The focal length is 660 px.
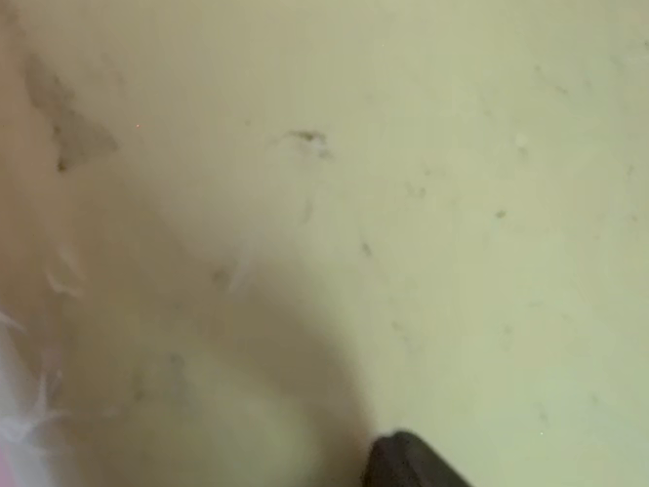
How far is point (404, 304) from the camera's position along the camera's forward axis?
116 millimetres

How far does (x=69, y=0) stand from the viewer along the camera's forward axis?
0.080 meters

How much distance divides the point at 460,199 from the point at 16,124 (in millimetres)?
81

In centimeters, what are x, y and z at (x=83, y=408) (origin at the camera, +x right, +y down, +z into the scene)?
(-2.8, 1.8, 7.7)

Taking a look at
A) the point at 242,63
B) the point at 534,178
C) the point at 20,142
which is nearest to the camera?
the point at 20,142

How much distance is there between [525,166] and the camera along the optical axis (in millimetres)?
145

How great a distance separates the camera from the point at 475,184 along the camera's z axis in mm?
133

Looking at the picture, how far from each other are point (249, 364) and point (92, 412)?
23 mm

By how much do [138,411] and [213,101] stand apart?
40 mm

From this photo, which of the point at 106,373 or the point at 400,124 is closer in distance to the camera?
the point at 106,373

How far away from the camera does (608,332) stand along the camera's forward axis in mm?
158

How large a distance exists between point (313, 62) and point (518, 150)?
0.167ft

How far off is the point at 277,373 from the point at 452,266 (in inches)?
1.64

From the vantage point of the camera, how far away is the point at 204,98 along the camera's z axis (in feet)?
0.300

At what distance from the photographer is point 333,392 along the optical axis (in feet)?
0.337

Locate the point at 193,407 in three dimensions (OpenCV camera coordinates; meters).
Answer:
(-0.017, 0.019, 0.087)

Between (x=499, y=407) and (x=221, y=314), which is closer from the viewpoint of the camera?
(x=221, y=314)

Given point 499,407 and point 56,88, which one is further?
point 499,407

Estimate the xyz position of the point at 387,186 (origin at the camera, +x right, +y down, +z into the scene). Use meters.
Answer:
(0.009, -0.009, 0.116)

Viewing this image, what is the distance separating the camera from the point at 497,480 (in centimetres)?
12.8

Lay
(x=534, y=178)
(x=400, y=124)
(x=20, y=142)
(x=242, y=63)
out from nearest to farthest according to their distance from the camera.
(x=20, y=142) < (x=242, y=63) < (x=400, y=124) < (x=534, y=178)

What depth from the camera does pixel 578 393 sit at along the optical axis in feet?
0.482
